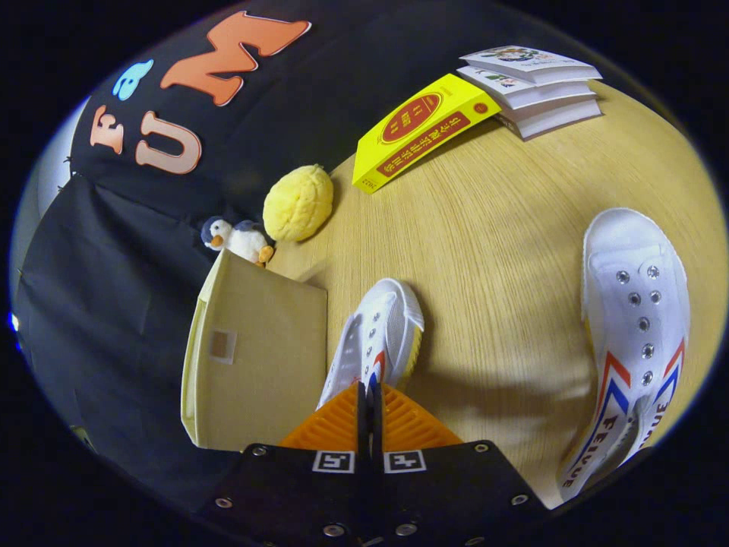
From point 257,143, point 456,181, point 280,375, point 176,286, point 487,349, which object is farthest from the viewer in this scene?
point 176,286

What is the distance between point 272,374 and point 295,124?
66.0 centimetres

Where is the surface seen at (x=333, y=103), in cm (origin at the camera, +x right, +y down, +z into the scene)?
(-7.8, -48.2, 47.4)

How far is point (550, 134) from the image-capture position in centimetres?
19.1

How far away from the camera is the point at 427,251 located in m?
0.264

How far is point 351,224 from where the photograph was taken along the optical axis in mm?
407

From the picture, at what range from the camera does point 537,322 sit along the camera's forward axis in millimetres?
150

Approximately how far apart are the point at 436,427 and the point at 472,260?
6.83 inches

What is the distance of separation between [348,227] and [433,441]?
0.377 meters

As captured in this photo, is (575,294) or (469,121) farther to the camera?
(469,121)

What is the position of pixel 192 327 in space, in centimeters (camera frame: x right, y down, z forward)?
(-29.8, 10.3, 34.7)

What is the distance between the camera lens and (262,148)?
0.609 meters

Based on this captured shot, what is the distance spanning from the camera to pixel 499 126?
0.828ft

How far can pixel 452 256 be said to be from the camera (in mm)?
236

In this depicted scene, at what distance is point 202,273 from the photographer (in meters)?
0.984

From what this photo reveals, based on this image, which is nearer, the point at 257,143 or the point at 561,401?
the point at 561,401

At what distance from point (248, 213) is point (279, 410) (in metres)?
0.889
